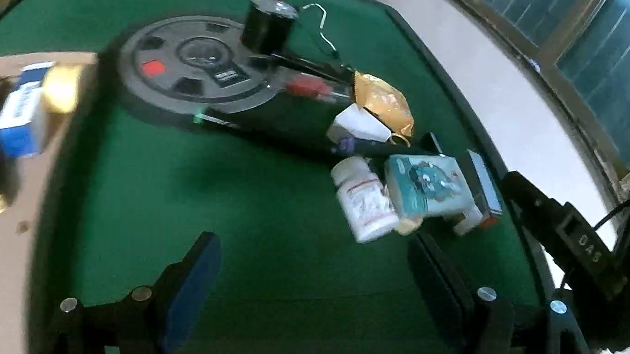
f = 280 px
Which direction, left or right in the image, do you nudge the grey round disc to move it nearer the yellow pouch?
Right
Should someone behind the camera, looking the same way, grab the grey round disc with their left or right hand to avoid reaching across their body?
Left
If a push sent the black cylinder at (268, 22) sliding toward the yellow pouch, which direction would it head from the camera's viewpoint, left or right?
Right
If a banner gradually covered the image from the top down, which of the white pill bottle at (364, 198) or the black cylinder at (268, 22) would be hidden first?
The black cylinder
Imagine arms parked at each side of the frame. Which arm, left or right, would need to stretch less to reach the teal tissue pack?
Right
